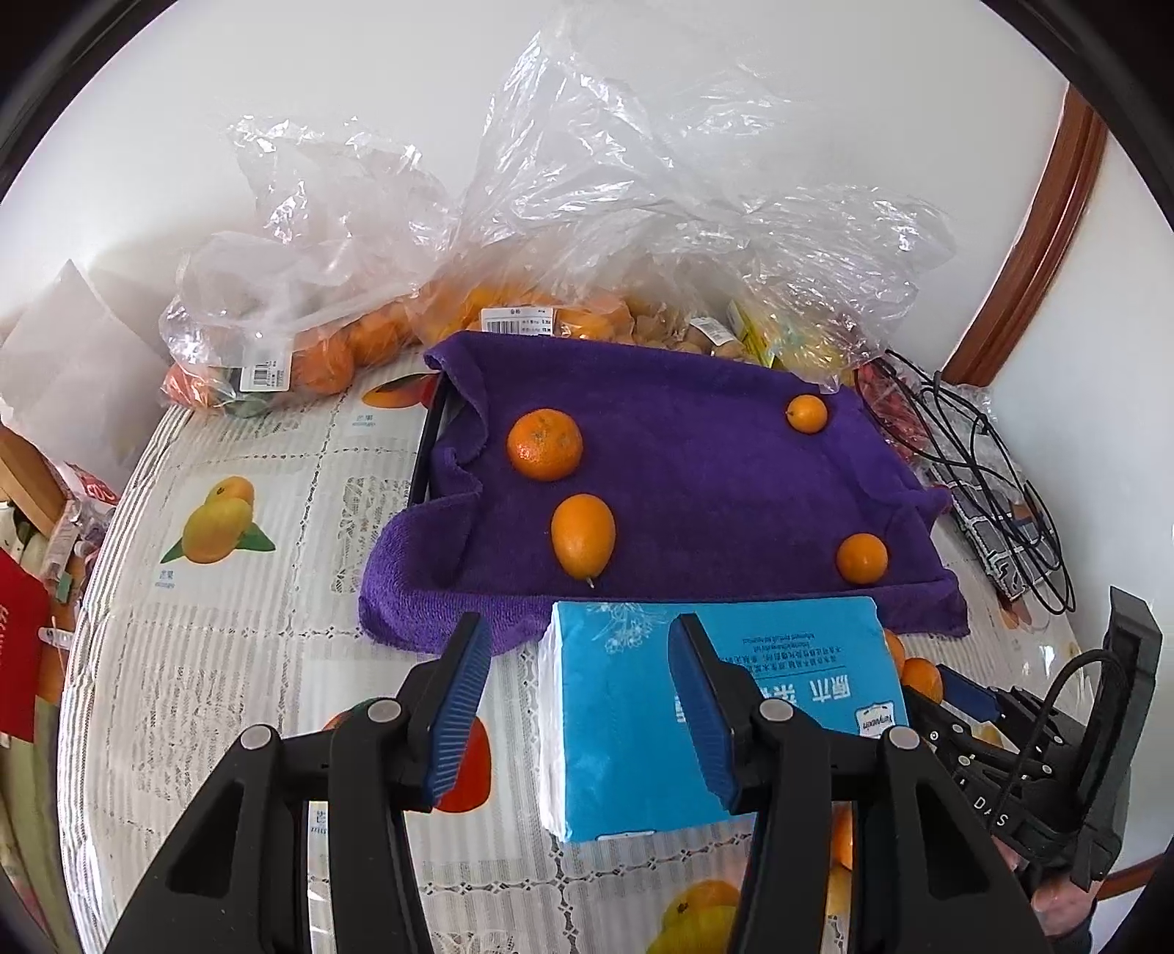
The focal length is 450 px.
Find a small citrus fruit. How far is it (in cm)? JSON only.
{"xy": [544, 445], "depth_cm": 24.3}
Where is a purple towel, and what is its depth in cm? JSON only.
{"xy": [727, 505], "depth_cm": 27.6}
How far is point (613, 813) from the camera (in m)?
0.116
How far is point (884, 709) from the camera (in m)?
0.144
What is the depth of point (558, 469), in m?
0.249
